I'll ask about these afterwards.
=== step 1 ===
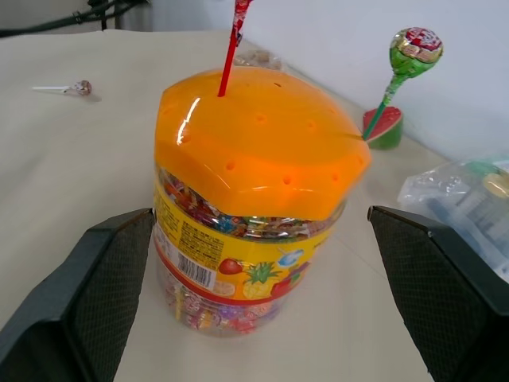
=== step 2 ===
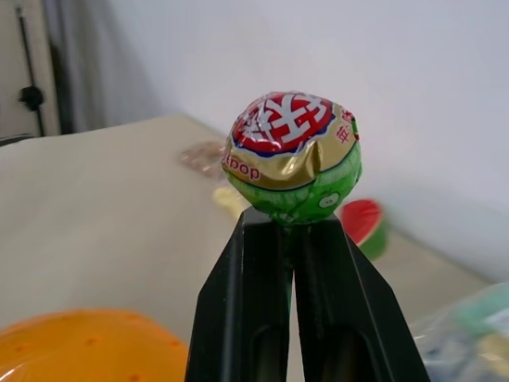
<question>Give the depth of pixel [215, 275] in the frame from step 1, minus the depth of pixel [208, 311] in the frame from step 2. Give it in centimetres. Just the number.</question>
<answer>14</answer>
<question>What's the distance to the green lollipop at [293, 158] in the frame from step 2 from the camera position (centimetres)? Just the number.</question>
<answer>7</answer>
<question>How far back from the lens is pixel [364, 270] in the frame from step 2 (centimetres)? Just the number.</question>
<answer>7</answer>
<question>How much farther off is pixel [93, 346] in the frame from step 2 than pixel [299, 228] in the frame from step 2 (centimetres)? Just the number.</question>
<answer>11</answer>
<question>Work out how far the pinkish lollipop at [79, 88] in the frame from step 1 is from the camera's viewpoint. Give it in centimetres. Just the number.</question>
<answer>46</answer>
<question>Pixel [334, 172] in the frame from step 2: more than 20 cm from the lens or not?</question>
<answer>No.</answer>
